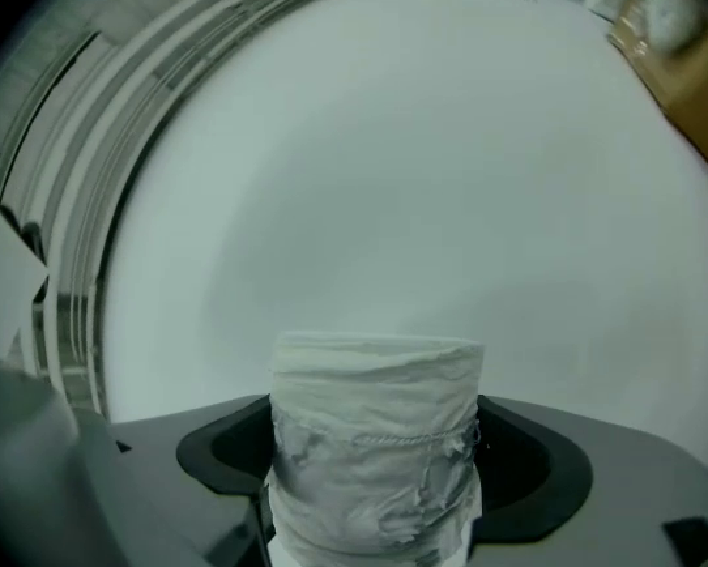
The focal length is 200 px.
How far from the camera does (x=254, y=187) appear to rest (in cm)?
23.6

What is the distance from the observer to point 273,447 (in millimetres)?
65

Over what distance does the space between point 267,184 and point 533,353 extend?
323 mm

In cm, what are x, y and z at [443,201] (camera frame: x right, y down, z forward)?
(7.5, -7.2, 15.4)

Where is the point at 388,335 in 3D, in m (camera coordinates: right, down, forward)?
(0.028, 0.042, 0.154)

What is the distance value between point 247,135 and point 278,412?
0.384 metres

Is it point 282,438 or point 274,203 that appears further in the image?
point 274,203

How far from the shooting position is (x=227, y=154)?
0.915ft

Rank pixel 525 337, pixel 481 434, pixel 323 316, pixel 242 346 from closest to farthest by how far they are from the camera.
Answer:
pixel 481 434 < pixel 525 337 < pixel 323 316 < pixel 242 346

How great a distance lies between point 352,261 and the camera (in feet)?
0.573

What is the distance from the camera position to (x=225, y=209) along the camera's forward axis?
25.1 centimetres

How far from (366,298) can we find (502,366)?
0.122 meters

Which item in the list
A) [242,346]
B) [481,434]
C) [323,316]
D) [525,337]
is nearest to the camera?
[481,434]

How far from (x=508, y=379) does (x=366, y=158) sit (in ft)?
0.785

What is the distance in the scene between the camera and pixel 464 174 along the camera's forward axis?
0.151 m

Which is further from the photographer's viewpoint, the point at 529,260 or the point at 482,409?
the point at 529,260

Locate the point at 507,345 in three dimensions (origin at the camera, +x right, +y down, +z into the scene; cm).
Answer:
(11.5, 4.6, 11.8)

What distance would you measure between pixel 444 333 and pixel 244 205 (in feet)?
0.887

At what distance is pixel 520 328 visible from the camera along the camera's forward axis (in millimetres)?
117

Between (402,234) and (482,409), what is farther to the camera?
(402,234)

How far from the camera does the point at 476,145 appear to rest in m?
0.150

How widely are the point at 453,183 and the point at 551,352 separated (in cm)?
16.5

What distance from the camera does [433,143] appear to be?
165mm
